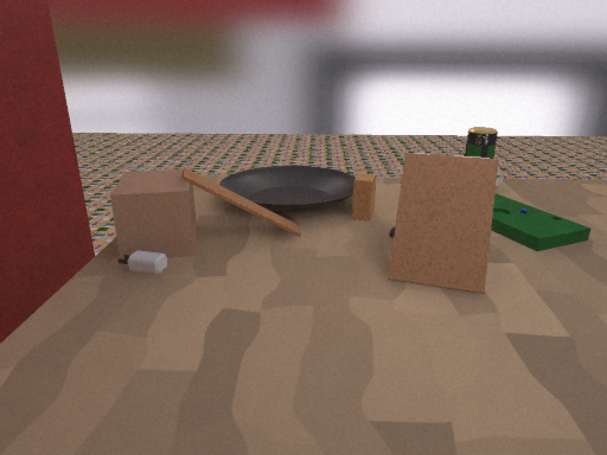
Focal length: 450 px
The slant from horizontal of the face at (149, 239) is 90 deg.
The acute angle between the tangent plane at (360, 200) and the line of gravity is 0 deg.
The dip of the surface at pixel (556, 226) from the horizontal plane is 0 deg.
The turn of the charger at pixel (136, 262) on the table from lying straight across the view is 14 deg.
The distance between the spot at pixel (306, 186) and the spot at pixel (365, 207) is 8.7 inches.
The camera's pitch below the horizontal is 22 deg.
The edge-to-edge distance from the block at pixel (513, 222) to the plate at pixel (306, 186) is 6.1 inches.
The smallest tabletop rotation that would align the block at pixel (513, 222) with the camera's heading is 23 deg.
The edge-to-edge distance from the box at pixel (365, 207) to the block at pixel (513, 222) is 5.3 inches.
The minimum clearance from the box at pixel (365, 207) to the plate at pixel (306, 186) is 0.3 inches.
